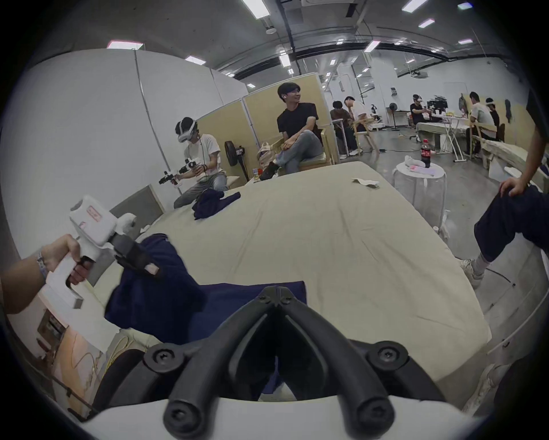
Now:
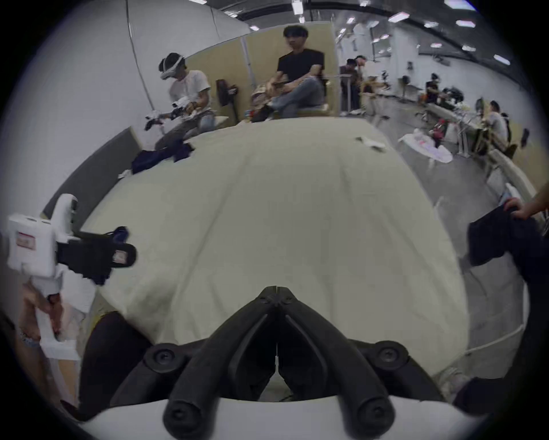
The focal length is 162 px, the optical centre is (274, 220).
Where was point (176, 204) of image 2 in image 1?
[200, 257]
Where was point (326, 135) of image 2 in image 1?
[326, 183]
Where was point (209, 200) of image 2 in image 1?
[230, 251]
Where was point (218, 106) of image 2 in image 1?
[228, 166]
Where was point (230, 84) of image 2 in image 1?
[236, 145]
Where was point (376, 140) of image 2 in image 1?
[371, 179]
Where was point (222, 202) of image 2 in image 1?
[241, 252]
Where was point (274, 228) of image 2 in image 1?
[288, 269]
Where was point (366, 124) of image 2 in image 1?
[362, 164]
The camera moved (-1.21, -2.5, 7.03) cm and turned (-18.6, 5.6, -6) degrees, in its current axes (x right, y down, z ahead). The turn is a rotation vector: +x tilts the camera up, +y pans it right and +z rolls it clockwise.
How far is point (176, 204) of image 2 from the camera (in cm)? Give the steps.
In image 1: (200, 257)
Lens distortion: too large to triangulate
Depth ≈ 47.5 cm
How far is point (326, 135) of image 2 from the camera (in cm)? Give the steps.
In image 1: (326, 183)
Lens distortion: too large to triangulate
Depth ≈ 64.8 cm
